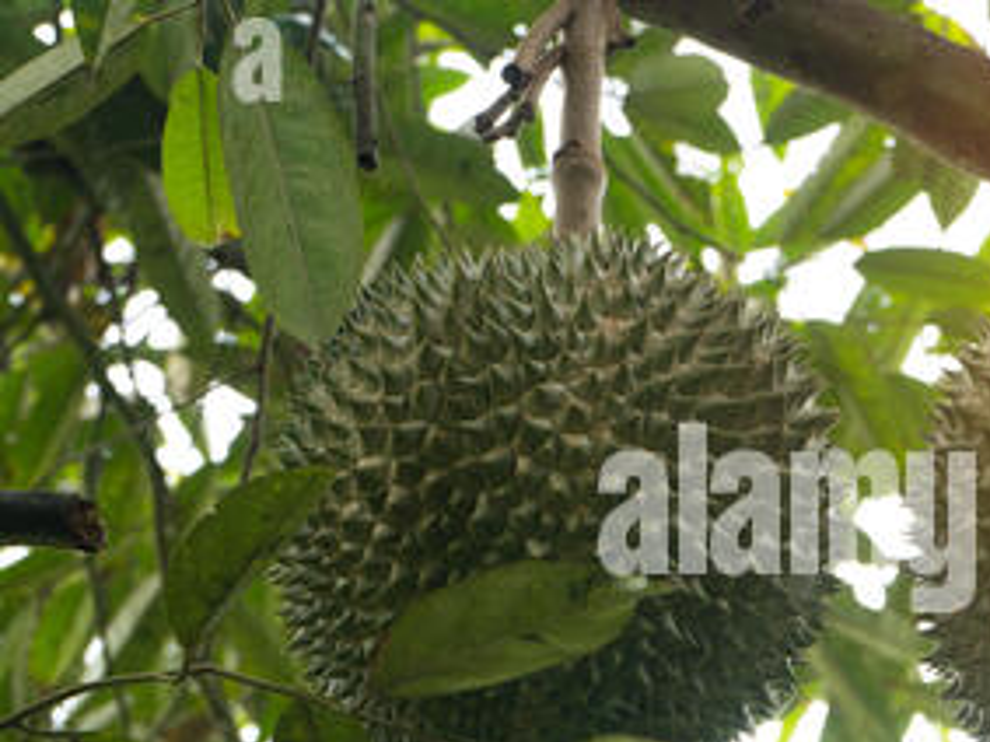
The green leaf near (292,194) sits 84 centimetres from the camera.
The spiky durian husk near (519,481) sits 84 centimetres from the camera.
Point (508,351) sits 87 centimetres from the camera.
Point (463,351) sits 87 centimetres from the camera.
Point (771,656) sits 90 centimetres from the camera.
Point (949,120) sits 99 centimetres from the camera.
